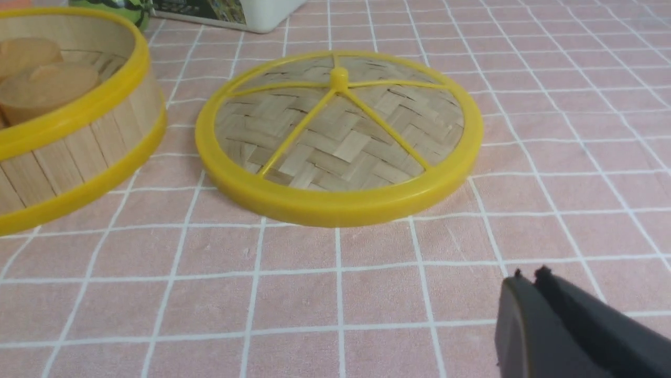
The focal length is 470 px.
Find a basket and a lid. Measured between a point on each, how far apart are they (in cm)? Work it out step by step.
Basket: pixel (73, 151), depth ≈ 30.5 cm
Lid: pixel (338, 134), depth ≈ 33.6 cm
Offset across the image ≈ 16.9 cm
Depth offset = 33.6 - 30.5 = 3.1 cm
Distance = sqrt(offset across the image^2 + depth offset^2) = sqrt(16.9^2 + 3.1^2) = 17.2 cm
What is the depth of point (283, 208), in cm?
30.5
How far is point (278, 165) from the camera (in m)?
0.324
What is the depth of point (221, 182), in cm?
32.5
